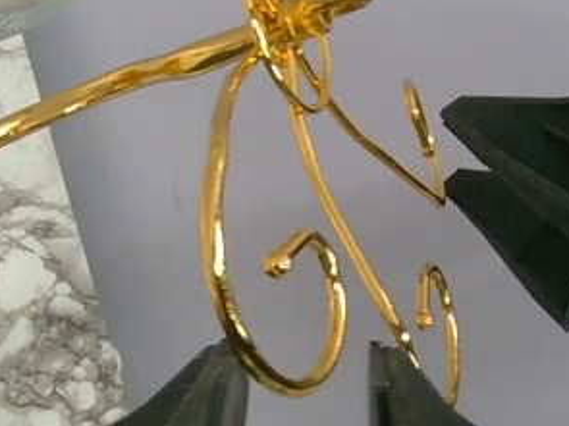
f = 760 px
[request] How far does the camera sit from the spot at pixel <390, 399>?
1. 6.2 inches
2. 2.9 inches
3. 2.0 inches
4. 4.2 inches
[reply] 4
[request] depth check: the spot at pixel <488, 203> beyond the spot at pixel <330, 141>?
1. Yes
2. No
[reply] 2
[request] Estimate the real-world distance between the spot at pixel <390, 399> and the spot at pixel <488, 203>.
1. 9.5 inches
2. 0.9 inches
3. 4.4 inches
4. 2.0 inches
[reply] 1
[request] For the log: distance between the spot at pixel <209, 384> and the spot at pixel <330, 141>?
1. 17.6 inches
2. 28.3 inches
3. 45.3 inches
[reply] 1
